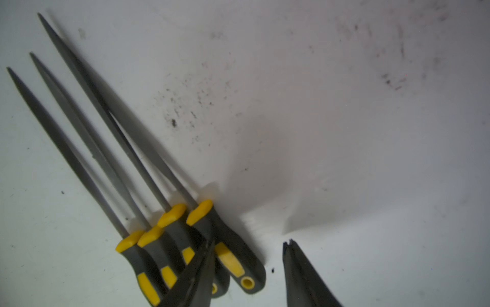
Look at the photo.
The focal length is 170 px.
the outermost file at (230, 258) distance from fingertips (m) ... 0.01
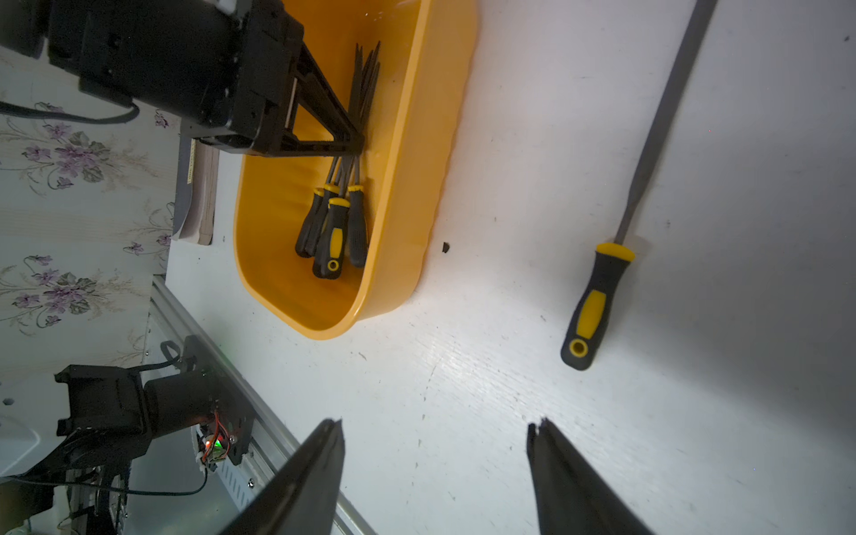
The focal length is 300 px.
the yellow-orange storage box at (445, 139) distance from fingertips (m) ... 0.16
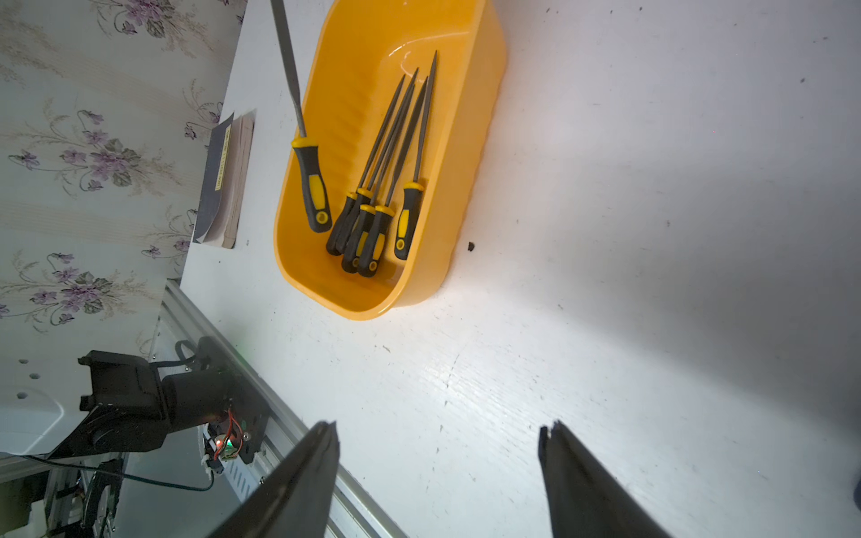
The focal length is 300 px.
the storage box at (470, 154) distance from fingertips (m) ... 0.18
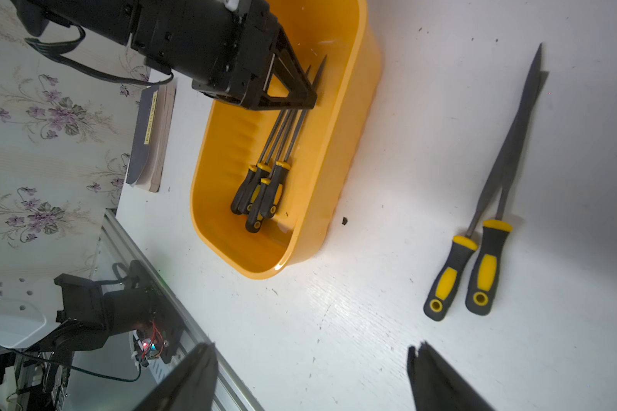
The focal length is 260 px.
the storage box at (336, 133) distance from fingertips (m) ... 0.15
